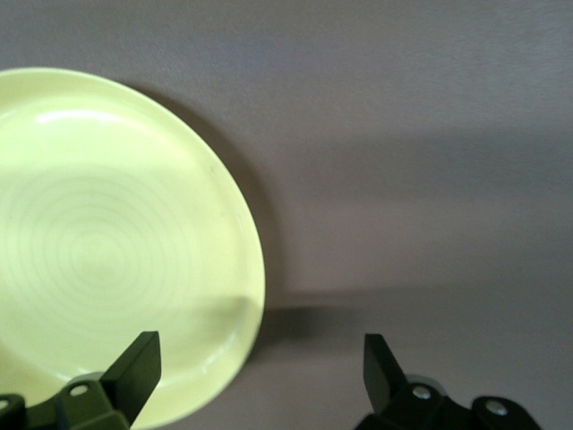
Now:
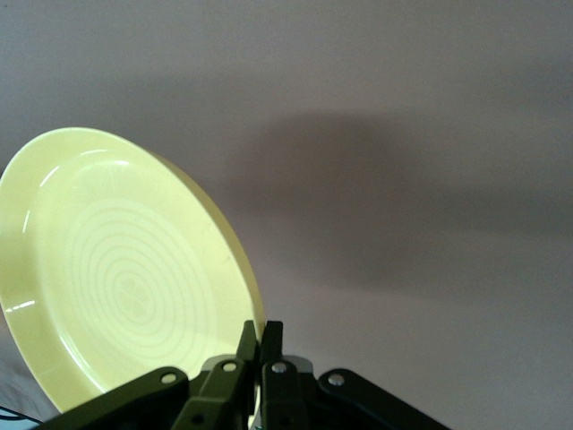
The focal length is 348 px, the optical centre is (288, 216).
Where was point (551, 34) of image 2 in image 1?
[489, 176]
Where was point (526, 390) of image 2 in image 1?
out of view
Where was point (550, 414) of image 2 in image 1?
out of view
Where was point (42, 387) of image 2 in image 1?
out of view
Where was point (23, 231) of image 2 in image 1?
out of view
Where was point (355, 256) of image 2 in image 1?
out of view
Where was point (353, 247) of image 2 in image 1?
out of view
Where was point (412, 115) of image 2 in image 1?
[307, 299]
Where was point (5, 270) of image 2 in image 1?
out of view
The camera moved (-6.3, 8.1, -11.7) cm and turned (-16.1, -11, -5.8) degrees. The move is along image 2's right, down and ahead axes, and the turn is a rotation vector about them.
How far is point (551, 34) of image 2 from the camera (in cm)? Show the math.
Match in image 1: (489, 176)
Lens distortion: small
Without the rotation = (489, 176) rotated by (16.1, 11, 5.8) degrees = (621, 86)
Parallax in x = 621 - 551 = 70 px
Pixels from centre = 621 - 288 = 333 px
Depth = (focal length * move right - pixels from centre * move ahead) / parallax = (348 * (-6.3) - 333 * (-11.7)) / 70 = (-2192.4 - (-3896.1)) / 70 = 1703.7 / 70 = 24.3 cm
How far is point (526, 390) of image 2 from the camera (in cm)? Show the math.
Match in image 1: out of view, so can't triangulate
Depth by eye: about 40.8 cm
